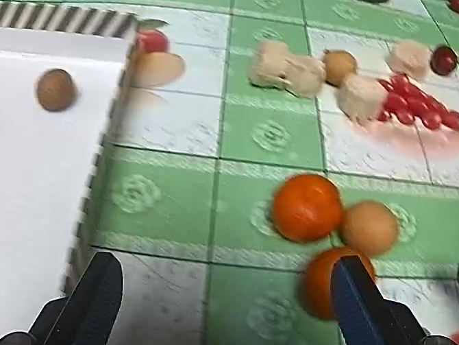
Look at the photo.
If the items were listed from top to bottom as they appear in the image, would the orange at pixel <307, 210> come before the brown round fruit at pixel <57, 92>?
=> no
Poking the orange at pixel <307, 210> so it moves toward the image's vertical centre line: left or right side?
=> right
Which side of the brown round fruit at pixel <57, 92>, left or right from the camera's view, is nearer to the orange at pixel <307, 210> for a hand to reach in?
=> right
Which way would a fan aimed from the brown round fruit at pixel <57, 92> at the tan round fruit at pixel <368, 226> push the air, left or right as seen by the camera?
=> right
